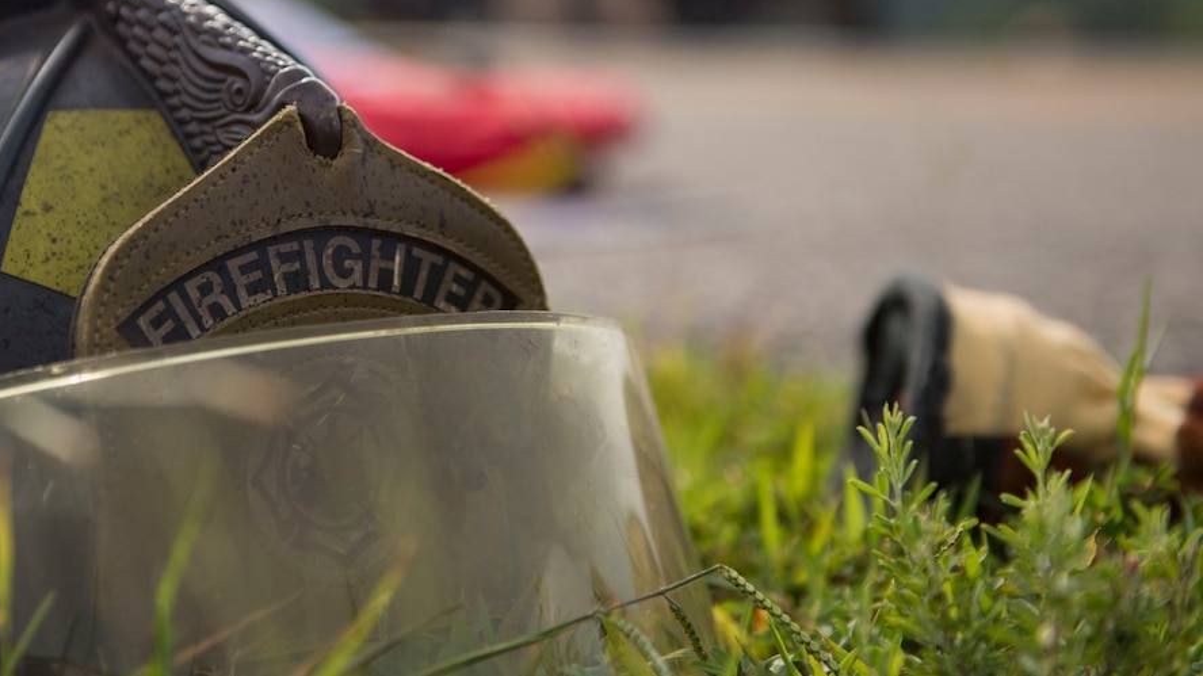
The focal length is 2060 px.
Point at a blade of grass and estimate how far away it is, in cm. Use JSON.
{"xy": [2, 547], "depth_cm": 77.6}
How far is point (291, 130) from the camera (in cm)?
88.4
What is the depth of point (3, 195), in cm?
93.2
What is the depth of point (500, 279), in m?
0.94
